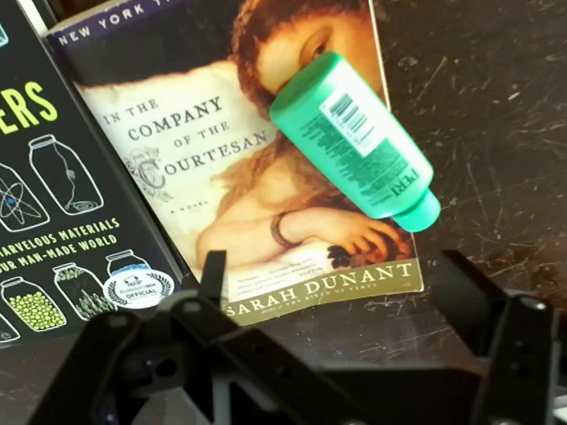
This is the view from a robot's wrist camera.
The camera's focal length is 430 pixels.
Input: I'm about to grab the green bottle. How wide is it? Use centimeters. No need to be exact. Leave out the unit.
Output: 4
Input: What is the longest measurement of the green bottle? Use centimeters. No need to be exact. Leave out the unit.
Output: 10
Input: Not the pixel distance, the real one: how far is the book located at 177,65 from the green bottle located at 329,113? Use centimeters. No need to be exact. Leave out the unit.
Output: 7
